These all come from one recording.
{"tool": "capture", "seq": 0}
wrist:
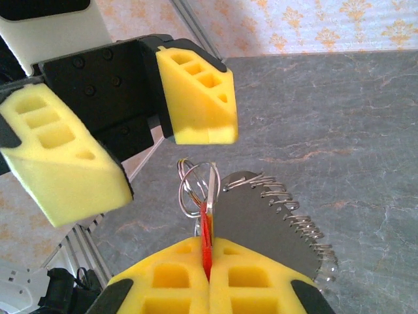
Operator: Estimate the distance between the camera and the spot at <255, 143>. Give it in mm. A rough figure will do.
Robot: 567
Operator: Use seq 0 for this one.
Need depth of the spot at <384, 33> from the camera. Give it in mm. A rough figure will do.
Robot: 498
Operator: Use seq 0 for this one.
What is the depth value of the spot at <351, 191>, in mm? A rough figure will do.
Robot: 397
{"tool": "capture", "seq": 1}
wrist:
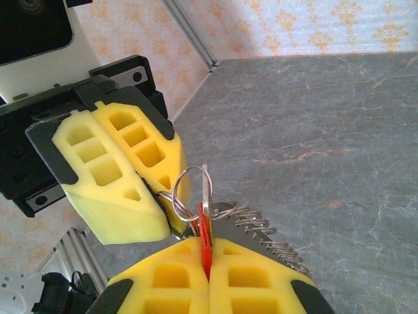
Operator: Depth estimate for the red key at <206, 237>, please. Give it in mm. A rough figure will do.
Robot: 74
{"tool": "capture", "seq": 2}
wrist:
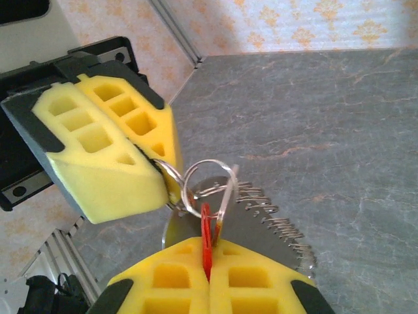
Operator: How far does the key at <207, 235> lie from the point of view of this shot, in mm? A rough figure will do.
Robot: 75
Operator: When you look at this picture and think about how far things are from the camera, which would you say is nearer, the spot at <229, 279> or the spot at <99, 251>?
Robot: spot at <229, 279>
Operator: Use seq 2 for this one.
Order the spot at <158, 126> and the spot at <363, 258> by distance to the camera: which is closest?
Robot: spot at <158, 126>
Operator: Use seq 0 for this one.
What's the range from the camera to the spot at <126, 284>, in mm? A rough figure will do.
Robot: 62
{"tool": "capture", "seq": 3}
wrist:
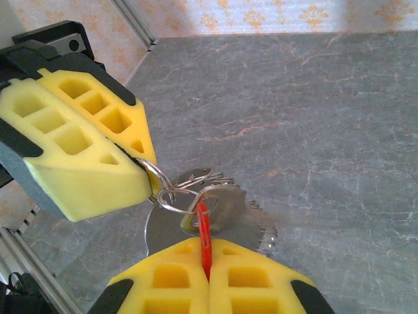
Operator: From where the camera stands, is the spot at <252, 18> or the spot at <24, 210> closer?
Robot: spot at <252, 18>
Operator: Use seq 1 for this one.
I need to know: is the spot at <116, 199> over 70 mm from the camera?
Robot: Yes.
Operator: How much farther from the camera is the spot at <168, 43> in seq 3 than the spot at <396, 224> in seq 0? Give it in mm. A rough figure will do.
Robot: 459
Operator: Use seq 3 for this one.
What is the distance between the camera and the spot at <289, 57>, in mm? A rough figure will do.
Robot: 555
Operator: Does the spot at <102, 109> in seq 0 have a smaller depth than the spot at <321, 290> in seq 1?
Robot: Yes.
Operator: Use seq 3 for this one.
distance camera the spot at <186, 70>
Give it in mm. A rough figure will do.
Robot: 690
